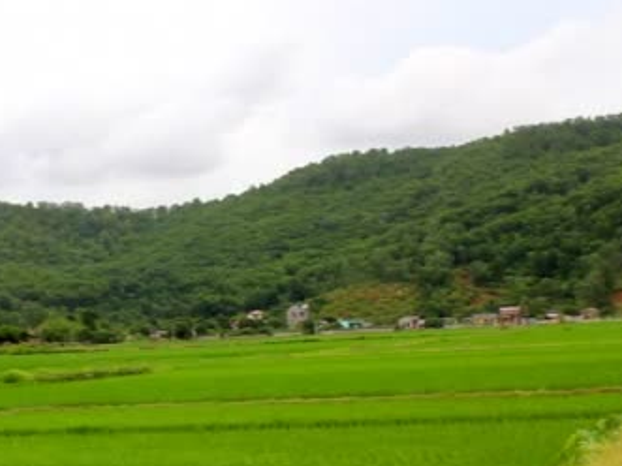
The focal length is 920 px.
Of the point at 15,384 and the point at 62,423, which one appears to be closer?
the point at 62,423

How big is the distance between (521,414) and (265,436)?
5095 millimetres

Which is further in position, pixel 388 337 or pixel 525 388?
pixel 388 337

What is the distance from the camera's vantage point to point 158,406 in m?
24.1

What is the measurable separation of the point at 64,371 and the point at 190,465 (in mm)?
26028

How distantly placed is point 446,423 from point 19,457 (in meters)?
7.91

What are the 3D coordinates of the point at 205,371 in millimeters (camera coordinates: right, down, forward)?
(-4062, 5322, 35098)

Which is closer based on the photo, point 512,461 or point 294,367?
point 512,461

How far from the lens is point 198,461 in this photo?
563 inches

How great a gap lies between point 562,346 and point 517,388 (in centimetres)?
1627

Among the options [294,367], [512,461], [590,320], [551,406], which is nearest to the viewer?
[512,461]

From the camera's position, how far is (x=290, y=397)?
24.7m

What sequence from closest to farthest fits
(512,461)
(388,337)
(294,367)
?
(512,461) < (294,367) < (388,337)

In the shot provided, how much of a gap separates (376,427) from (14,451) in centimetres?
688

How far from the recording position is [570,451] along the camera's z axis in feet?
41.9

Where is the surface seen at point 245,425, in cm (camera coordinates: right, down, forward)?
(-137, 400, 1898)

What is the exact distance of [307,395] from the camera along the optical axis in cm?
2463

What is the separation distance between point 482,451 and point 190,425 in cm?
768

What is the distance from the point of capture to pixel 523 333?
5590 cm

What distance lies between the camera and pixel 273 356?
45.3 metres

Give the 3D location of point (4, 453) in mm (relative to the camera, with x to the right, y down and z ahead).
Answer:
(-5667, 4088, 16659)

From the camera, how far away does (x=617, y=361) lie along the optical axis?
28210mm

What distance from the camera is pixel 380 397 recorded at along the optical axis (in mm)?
23467
